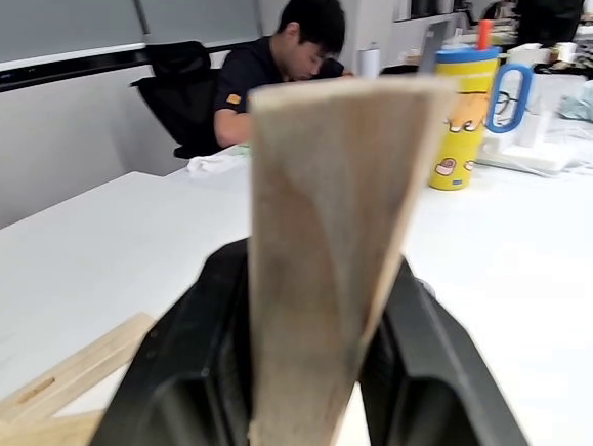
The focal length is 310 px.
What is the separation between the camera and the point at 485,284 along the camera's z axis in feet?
1.077

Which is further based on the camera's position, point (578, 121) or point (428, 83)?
point (578, 121)

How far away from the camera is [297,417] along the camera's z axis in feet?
0.232

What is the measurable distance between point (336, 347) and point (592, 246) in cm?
44.9

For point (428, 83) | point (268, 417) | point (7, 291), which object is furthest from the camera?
point (7, 291)

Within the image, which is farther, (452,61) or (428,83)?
(452,61)

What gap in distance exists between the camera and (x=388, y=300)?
6.2 centimetres

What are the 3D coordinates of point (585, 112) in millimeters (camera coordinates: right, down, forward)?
(665, -255, 715)

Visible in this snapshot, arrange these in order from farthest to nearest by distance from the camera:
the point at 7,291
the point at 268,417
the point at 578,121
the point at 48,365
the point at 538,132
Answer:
the point at 578,121, the point at 538,132, the point at 7,291, the point at 48,365, the point at 268,417

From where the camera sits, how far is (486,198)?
1.576 ft

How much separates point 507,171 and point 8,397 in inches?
28.76

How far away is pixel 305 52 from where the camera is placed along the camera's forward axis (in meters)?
1.019

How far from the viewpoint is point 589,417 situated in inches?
8.25

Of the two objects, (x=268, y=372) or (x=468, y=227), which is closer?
(x=268, y=372)

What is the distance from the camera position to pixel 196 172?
2.403 feet

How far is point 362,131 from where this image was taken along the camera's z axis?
0.048 meters

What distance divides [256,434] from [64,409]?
288 millimetres

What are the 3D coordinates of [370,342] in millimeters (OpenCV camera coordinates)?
(15, 24, 61)

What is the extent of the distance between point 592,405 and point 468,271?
15.6 centimetres

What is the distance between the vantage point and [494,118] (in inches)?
18.80

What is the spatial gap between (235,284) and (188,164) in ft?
2.481

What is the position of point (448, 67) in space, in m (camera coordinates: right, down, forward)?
(0.210, -0.216, 0.438)

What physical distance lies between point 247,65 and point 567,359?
3.484 ft
